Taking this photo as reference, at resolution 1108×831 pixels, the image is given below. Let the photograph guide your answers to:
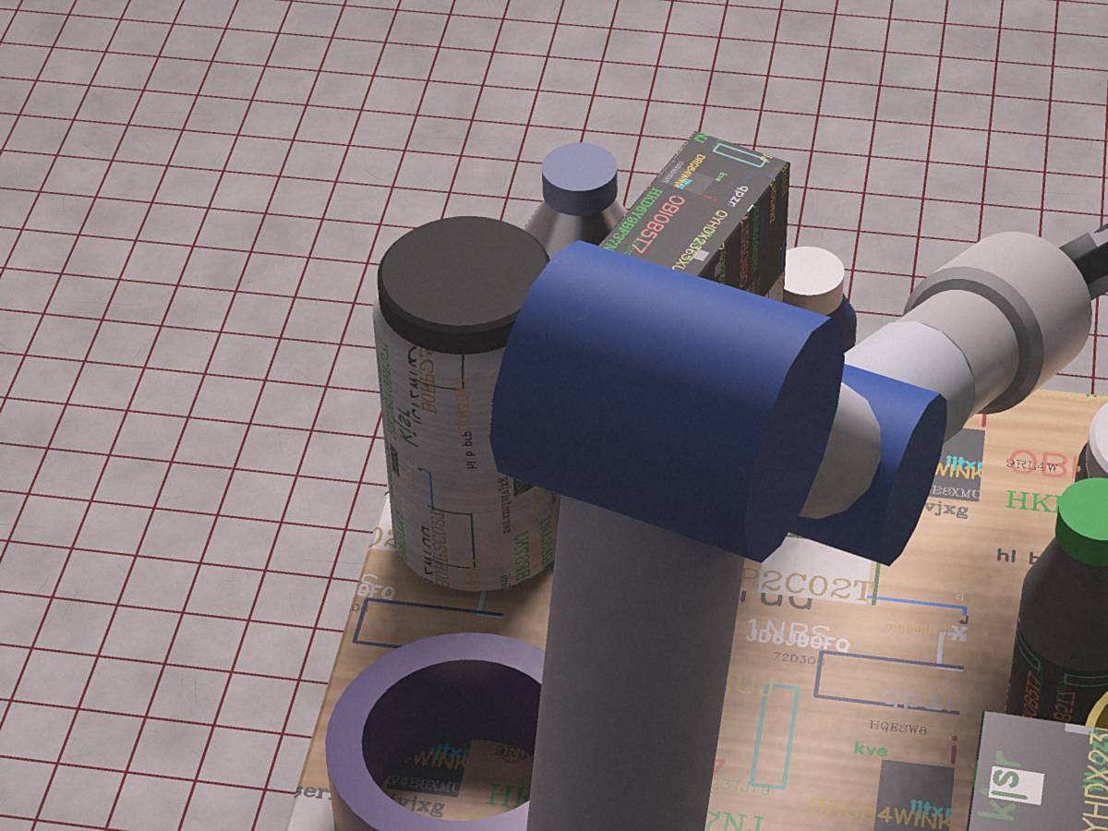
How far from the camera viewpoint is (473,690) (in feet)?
3.52

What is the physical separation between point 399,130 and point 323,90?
0.09 meters

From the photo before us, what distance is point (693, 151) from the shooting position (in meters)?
1.07

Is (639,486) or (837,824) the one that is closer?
(639,486)

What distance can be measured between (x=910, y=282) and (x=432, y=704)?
1182mm

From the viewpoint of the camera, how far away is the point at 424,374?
1.06 meters

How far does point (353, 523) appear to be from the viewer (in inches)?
79.45

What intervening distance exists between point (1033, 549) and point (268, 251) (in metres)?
1.17

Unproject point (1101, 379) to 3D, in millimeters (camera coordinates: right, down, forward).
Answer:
(412, -27, 2107)

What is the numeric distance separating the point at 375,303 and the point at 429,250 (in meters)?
0.03

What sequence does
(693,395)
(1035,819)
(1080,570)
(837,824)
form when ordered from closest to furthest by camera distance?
(693,395) < (1035,819) < (1080,570) < (837,824)

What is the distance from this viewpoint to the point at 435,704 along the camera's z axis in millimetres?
1075

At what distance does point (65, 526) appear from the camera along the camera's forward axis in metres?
2.02

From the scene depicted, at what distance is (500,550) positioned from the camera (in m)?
1.13

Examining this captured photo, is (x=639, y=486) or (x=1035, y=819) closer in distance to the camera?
(x=639, y=486)

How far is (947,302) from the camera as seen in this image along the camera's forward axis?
103.0cm

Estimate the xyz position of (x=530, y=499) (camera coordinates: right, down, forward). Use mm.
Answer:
(-9, 33, 1115)

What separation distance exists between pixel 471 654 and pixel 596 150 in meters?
0.21

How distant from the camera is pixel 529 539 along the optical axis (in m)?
1.13

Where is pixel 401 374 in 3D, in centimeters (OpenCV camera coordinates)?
(-5.8, -1.6, 106.9)

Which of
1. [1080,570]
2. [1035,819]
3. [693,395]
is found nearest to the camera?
[693,395]

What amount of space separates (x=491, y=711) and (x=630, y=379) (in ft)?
1.45
